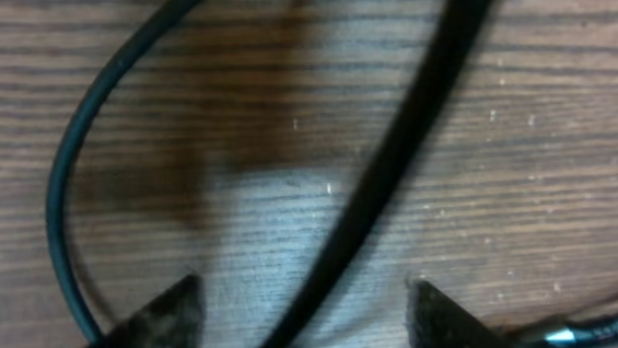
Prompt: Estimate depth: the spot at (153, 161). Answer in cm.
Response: 10.4 centimeters

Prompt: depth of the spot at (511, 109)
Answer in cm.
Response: 10.6 centimeters

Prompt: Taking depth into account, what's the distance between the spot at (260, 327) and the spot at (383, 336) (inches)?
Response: 1.8 inches

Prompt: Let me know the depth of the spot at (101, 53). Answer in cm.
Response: 9.2 centimeters

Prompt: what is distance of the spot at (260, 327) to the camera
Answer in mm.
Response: 129 millimeters

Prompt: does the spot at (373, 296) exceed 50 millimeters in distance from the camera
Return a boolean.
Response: true

